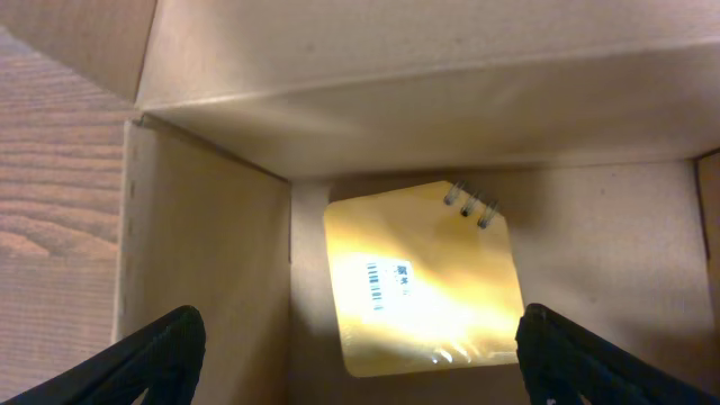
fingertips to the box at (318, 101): left 1 cm, up 5 cm, forward 3 cm
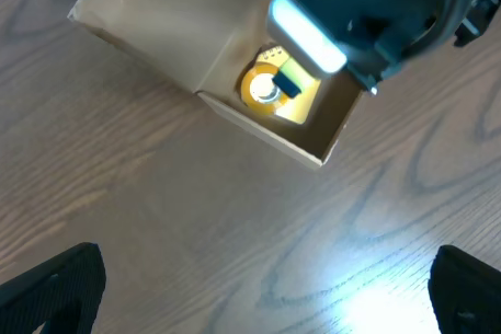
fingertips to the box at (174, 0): left 9 cm, up 4 cm, forward 31 cm
